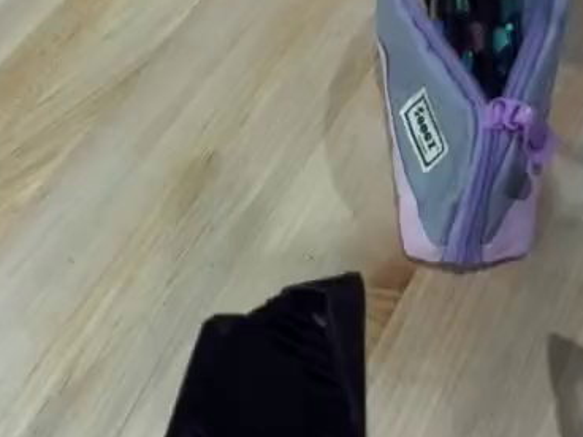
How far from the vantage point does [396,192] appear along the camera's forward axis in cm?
33.7

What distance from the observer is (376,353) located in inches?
11.67

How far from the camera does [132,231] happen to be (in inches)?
13.92

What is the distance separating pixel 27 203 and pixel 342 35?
8.94 inches

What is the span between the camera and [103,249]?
352mm

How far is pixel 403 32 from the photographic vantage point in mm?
297

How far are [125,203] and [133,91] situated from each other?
84 mm

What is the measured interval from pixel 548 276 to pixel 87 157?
0.287 m

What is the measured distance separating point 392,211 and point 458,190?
0.074 metres

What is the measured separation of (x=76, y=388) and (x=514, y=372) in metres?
0.229

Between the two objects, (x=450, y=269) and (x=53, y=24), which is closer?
(x=450, y=269)

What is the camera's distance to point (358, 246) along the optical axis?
32.6cm

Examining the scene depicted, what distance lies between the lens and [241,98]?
38.5 cm

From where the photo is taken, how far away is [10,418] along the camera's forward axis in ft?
1.034

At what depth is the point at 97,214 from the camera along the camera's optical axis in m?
0.363

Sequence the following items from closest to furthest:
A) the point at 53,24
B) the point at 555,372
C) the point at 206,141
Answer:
the point at 555,372
the point at 206,141
the point at 53,24

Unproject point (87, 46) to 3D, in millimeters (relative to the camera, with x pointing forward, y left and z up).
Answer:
(425, 138, 118)

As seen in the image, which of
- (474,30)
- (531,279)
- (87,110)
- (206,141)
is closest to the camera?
(531,279)

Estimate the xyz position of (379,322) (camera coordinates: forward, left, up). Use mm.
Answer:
(304, -47, -56)

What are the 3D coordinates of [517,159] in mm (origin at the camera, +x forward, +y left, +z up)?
(249, -101, 27)

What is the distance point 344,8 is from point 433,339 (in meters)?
0.240

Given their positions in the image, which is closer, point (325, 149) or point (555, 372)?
point (555, 372)

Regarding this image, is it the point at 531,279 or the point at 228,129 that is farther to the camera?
the point at 228,129
